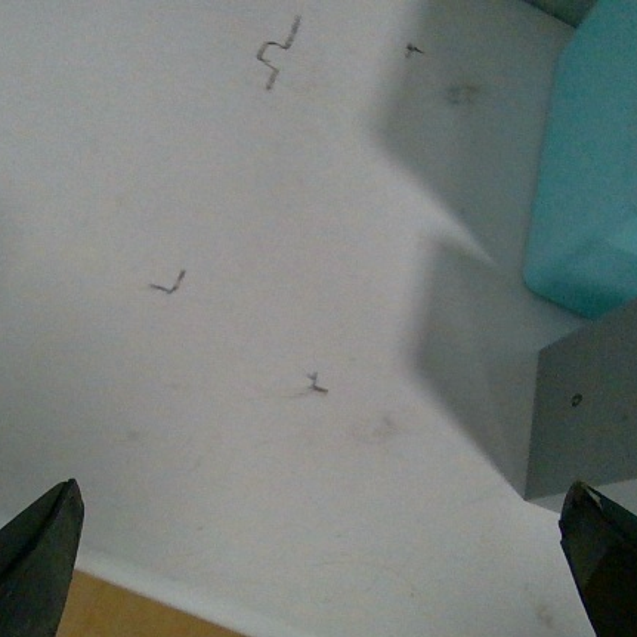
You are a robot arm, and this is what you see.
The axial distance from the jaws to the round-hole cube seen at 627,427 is 0.12 metres.
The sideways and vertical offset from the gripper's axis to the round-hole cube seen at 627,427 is 0.15 metres to the right and 0.08 metres down.
